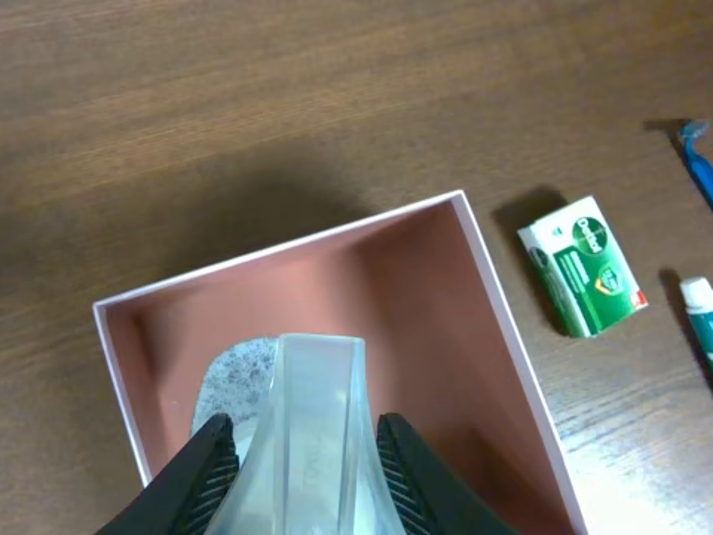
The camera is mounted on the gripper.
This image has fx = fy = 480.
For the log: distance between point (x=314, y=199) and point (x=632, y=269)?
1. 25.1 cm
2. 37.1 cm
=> 1
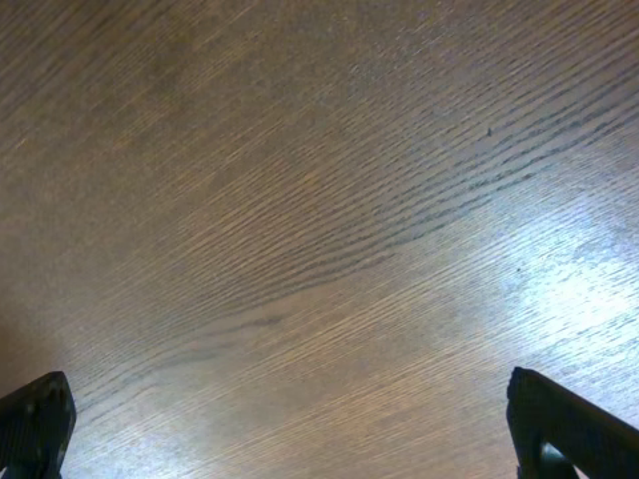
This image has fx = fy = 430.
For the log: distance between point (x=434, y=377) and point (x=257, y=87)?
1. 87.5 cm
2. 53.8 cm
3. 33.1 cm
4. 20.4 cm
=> 4
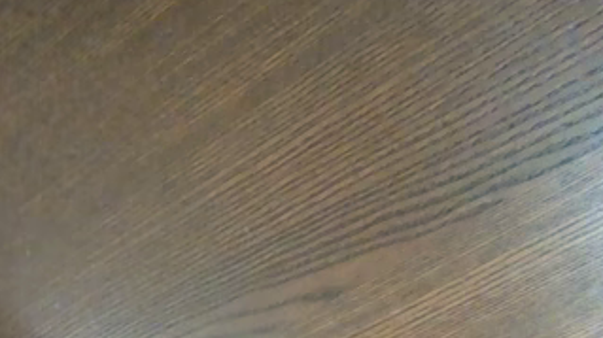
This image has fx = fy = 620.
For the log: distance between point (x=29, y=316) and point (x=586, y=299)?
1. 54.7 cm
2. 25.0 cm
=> 2
